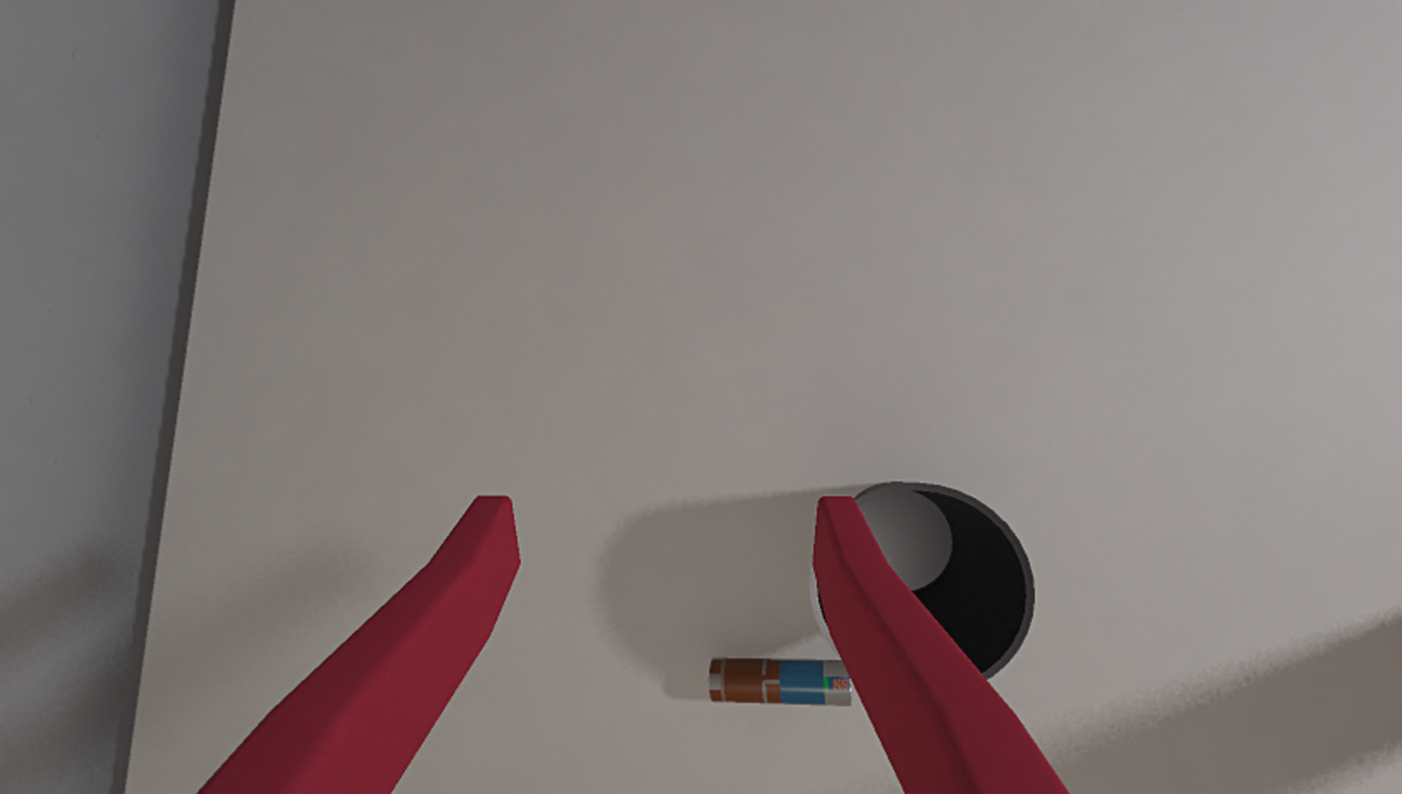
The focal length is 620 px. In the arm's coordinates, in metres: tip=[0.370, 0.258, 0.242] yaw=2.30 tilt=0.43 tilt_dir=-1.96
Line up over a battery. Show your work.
Battery: at (779, 682)
Spot straight below the gripper: (744, 456)
Error right in the picture ≈ 0.020 m
Error up in the picture ≈ -0.109 m
Picture right, in the arm's axes = (cos(yaw), sin(yaw)) = (cos(2.30), sin(2.30)) = (-0.666, 0.746)
Picture up, in the arm's axes = (-sin(yaw), cos(yaw)) = (-0.746, -0.666)
Move = error right · picture right + error up · picture up = 0.020 · (-0.666, 0.746) + (-0.109) · (-0.746, -0.666) = (0.068, 0.088) m
Target = tip + move = (0.370, 0.258) + (0.068, 0.088) = (0.438, 0.346) m
Length of the move = √(0.068² + 0.088²) = 0.111 m
Lined up already (within 0.02 m)? 0.111 ≥ 0.02, so no
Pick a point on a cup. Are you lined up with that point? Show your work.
Cup: at (951, 566)
Spot straight below the gripper: (744, 456)
Error right in the picture ≈ 0.102 m
Error up in the picture ≈ -0.050 m
Picture right, in the arm's axes = (cos(yaw), sin(yaw)) = (cos(2.30), sin(2.30)) = (-0.666, 0.746)
Picture up, in the arm's axes = (-sin(yaw), cos(yaw)) = (-0.746, -0.666)
Move = error right · picture right + error up · picture up = 0.102 · (-0.666, 0.746) + (-0.050) · (-0.746, -0.666) = (-0.031, 0.109) m
Target = tip + move = (0.370, 0.258) + (-0.031, 0.109) = (0.339, 0.367) m
Length of the move = √((-0.031)² + 0.109²) = 0.113 m
Lined up (within 0.02 m)? 0.113 ≥ 0.02, so no
